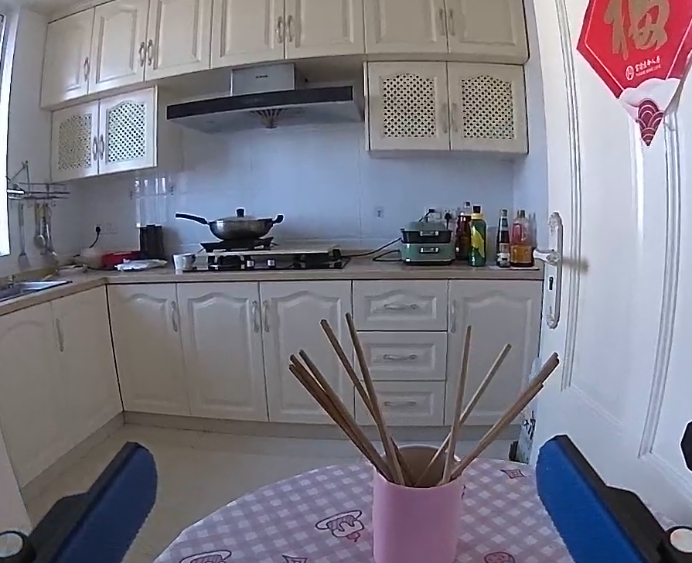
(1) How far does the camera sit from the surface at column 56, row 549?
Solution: 66 mm
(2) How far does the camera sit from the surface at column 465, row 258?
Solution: 2178 mm
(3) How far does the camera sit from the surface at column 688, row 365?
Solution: 533 mm
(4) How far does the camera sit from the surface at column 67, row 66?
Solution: 2148 mm
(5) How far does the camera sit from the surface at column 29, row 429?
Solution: 1496 mm
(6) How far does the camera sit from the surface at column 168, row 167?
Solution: 2457 mm
